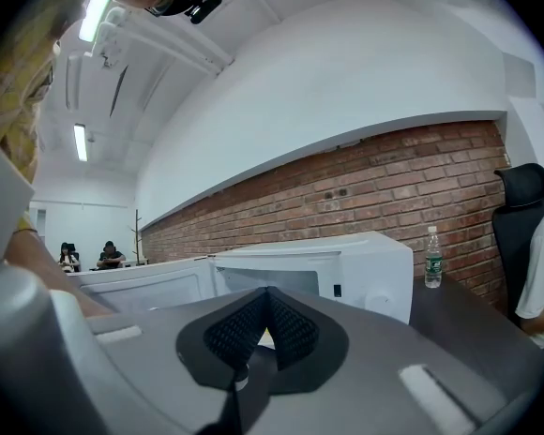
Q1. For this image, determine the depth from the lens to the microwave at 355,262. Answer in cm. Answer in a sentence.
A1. In this image, the depth of the microwave at 355,262 is roughly 16.9 cm.

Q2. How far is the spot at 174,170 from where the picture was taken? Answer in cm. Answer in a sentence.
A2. From the viewpoint of this photo, the spot at 174,170 is 136.6 cm away.

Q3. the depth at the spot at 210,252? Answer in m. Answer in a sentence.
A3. The spot at 210,252 lies at roughly 1.153 m from the camera.

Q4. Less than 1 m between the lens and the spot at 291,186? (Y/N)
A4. Y

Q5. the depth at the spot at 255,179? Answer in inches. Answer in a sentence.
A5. The spot at 255,179 sits 35.6 in from the camera.

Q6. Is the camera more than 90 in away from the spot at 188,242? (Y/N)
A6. N

